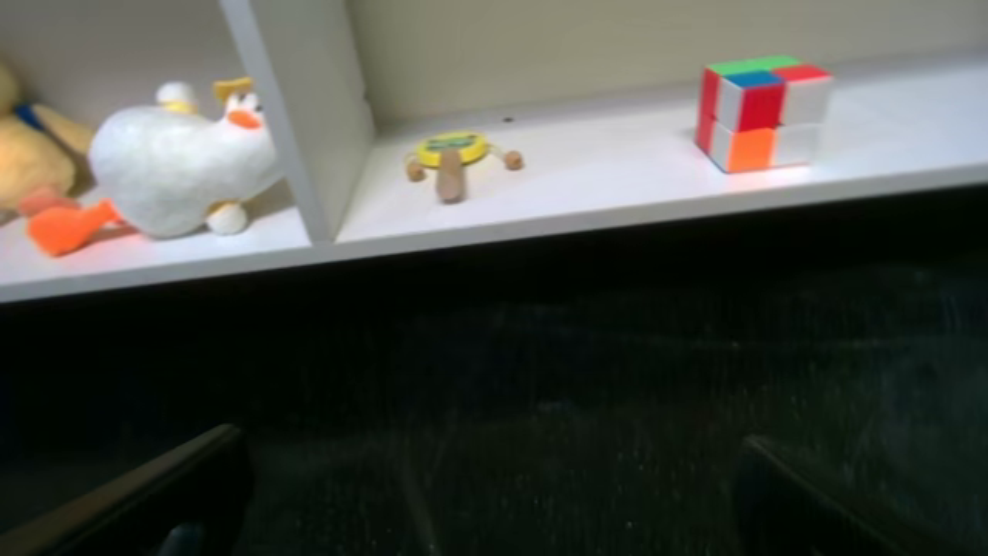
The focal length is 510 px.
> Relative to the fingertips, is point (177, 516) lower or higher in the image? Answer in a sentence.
In the image, point (177, 516) appears lower than the fingertips.
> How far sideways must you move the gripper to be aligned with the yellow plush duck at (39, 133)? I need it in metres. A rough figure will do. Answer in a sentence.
My estimate is 0.33 meters left.
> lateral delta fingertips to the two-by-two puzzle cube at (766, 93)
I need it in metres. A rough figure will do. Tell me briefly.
Just about 0.14 meters right.
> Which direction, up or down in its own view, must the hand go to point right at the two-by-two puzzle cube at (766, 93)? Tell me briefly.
Up.
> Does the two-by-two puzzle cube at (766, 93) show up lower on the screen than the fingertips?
No.
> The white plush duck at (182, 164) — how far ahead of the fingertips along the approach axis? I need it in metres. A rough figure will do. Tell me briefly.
Looks like 0.20 meters.
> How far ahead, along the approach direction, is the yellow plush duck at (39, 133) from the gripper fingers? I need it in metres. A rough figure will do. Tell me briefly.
About 0.29 meters along the axis.
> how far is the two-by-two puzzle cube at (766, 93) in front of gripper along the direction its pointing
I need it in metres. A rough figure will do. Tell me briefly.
Close to 0.21 meters.
